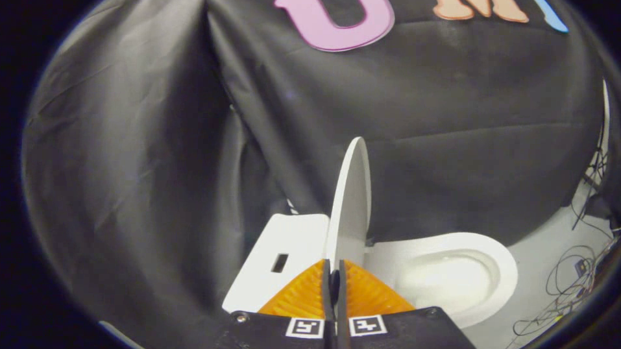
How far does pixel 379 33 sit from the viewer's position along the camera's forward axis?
36.0cm

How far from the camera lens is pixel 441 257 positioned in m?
0.410

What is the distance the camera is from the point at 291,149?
593mm

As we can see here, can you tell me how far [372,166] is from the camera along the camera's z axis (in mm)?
557

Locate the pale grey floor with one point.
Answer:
[540, 235]

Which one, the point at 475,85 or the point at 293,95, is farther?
the point at 293,95

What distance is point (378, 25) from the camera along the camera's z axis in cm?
34.6

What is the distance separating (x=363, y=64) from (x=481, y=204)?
1.942 ft

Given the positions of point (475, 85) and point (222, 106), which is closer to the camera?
point (475, 85)

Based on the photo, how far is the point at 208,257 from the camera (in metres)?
0.439

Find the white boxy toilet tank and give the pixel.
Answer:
[278, 255]

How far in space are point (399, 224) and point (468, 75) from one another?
556 millimetres

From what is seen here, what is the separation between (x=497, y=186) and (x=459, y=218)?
176mm

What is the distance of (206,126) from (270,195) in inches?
11.60

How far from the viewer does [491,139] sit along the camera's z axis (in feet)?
1.299

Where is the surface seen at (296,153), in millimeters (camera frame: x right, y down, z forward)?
(-42, -69, 598)

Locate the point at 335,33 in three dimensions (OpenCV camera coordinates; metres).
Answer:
(0.047, -0.396, 0.395)

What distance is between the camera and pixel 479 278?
304 millimetres

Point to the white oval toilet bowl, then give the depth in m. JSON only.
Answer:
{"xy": [455, 275], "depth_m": 0.356}
